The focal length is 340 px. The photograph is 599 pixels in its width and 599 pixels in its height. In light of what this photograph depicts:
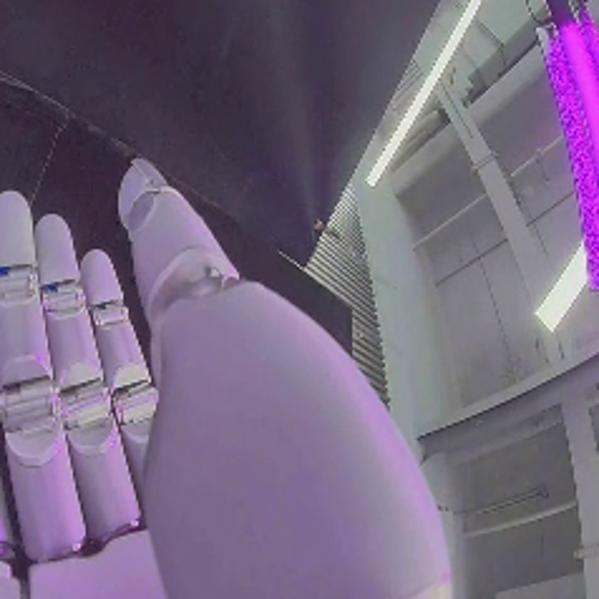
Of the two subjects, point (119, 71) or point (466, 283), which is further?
point (466, 283)

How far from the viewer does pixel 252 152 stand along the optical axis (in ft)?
3.53

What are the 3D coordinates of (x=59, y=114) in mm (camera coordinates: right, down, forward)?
(-621, -422, 712)

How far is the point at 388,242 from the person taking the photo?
2472 millimetres

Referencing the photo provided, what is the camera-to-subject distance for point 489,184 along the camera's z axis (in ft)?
7.55

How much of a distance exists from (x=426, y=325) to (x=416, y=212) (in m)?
1.08

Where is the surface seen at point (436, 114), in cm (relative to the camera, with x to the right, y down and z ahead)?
(143.2, -145.6, 320.3)

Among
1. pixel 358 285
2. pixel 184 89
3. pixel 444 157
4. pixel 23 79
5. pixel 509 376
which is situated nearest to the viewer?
pixel 23 79

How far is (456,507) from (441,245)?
1818mm

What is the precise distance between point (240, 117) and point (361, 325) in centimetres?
101.6

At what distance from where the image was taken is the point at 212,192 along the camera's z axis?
1.05m

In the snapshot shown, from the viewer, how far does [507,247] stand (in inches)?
105.85

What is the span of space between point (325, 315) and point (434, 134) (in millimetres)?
2785

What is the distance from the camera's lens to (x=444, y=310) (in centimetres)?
291.5

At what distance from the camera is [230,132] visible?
1000 millimetres

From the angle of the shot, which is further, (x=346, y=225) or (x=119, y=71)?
(x=346, y=225)

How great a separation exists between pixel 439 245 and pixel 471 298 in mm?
514

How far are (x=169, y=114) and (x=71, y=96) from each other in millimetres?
281

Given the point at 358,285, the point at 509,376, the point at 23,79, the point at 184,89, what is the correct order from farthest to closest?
the point at 509,376, the point at 358,285, the point at 184,89, the point at 23,79

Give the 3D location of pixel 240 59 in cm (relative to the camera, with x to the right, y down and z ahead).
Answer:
(-14.8, -57.5, 91.7)

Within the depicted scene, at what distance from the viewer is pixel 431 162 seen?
3202mm

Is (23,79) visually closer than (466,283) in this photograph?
Yes

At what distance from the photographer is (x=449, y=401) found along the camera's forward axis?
93.01 inches
